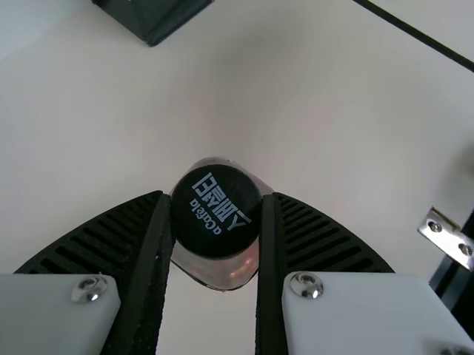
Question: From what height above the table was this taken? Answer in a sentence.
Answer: The lens's height over the table is 13.2 inches.

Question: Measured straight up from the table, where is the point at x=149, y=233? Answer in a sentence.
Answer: The point at x=149, y=233 is 9.3 inches above the table.

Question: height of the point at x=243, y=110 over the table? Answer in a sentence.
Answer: The point at x=243, y=110 is 0.0 inches above the table.

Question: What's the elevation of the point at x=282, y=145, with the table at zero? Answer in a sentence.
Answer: Measured up from the table, the point at x=282, y=145 is at 0.0 inches.

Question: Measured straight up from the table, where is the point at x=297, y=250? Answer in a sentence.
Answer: Measured up from the table, the point at x=297, y=250 is at 9.5 inches.

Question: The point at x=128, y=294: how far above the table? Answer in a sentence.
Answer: Measured up from the table, the point at x=128, y=294 is at 10.1 inches.

